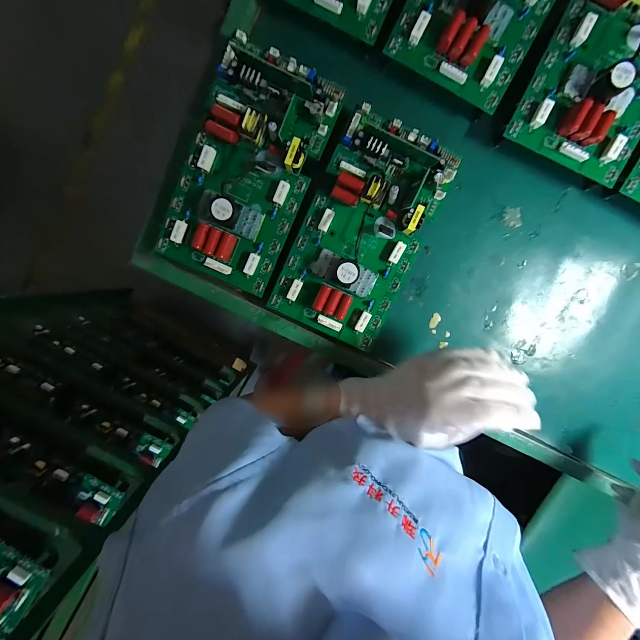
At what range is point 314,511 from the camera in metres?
0.189

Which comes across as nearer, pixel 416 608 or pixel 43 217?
pixel 416 608

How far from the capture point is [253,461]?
22.4cm

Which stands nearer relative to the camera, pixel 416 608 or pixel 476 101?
pixel 416 608

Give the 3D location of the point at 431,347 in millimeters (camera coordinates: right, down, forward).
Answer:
(136, 34, 369)

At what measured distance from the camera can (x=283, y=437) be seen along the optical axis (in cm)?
26.3

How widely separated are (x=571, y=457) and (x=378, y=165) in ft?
1.393

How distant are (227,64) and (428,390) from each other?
0.358 m

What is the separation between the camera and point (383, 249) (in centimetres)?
32.7

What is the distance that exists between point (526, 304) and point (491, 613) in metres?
0.296

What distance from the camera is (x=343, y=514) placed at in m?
0.194

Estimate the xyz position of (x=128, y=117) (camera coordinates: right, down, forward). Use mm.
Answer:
(-869, -917, 1377)

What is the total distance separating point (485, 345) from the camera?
1.208 ft

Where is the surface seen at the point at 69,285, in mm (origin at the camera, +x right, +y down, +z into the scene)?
(-1086, -149, 1319)

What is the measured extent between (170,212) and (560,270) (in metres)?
0.441

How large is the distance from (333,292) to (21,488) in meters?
0.617

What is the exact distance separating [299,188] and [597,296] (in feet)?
1.200

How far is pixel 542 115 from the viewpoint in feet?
0.964

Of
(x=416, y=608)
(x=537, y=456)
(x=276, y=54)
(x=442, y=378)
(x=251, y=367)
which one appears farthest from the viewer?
(x=251, y=367)

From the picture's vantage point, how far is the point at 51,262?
1.249 meters

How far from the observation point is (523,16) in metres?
0.289

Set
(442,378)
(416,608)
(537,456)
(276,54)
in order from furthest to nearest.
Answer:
(537,456), (276,54), (442,378), (416,608)

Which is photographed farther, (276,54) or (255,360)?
(255,360)
